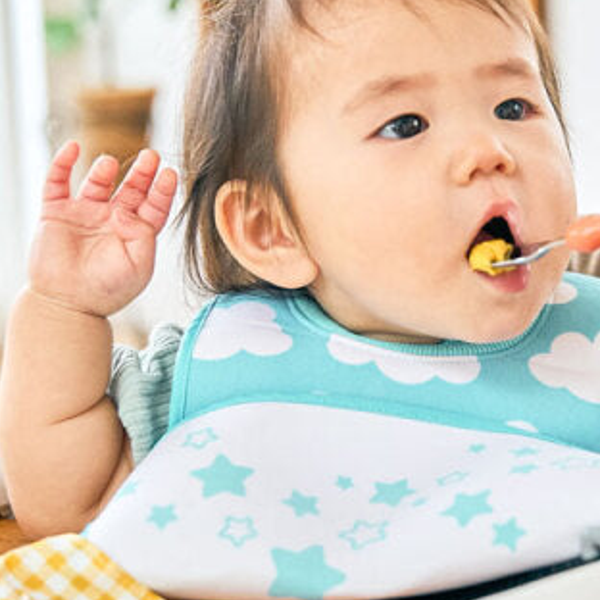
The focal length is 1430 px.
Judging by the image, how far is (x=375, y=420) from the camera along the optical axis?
877 mm

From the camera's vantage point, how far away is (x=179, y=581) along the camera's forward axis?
2.42 feet

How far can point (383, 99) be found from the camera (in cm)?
92

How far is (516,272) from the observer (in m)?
0.89

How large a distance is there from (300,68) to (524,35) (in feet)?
0.51

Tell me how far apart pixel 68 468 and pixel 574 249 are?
13.8 inches

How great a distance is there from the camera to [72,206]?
3.15 ft

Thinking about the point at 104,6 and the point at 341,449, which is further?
the point at 104,6

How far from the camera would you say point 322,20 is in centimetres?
98

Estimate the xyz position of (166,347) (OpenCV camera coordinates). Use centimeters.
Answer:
(-9, 3, 102)

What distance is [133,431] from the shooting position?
3.12ft

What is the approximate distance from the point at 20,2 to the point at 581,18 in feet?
6.03

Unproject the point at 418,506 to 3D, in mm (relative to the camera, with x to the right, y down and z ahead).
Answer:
(66, 115, 797)

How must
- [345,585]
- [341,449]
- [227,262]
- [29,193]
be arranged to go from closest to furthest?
[345,585] < [341,449] < [227,262] < [29,193]

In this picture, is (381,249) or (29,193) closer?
(381,249)

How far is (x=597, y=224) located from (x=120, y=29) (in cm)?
423

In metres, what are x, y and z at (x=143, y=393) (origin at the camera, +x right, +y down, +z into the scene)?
(-0.11, 0.06, 0.97)

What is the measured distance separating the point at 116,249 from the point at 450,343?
0.23m

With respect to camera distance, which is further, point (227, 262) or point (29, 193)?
point (29, 193)

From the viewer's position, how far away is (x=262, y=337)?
97 centimetres

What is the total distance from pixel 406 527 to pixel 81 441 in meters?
0.26

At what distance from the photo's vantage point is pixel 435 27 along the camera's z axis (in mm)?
927

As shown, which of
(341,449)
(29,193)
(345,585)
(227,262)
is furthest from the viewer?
(29,193)
